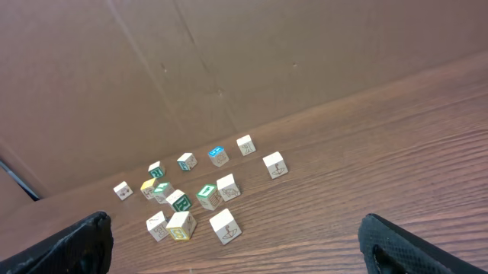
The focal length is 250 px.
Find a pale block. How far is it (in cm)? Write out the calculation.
Pixel: (227, 230)
Edge pixels: (217, 214), (233, 238)
Size in pixels = sqrt((233 - 217)^2 + (238 - 214)^2) = 29 px
Physical size: about 3.9 cm
Distance from the camera = focal length * physical size / size in pixels = 250 * 3.9 / 29 = 33.6 cm
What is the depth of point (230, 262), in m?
0.310
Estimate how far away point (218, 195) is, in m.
0.417
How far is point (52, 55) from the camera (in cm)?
62.6
